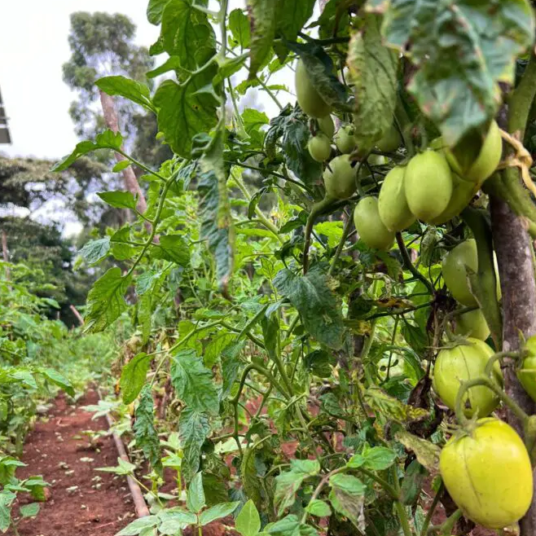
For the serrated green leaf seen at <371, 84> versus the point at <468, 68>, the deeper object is the serrated green leaf seen at <371, 84>.
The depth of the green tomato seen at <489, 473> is 42.2cm.
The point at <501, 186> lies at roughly 44.0cm from the camera.
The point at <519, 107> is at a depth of 43.9cm.
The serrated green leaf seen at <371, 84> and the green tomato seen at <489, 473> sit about 24.1cm from each other.
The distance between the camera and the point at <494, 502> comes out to 42.5cm.
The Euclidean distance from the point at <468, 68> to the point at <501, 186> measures 11.8cm.
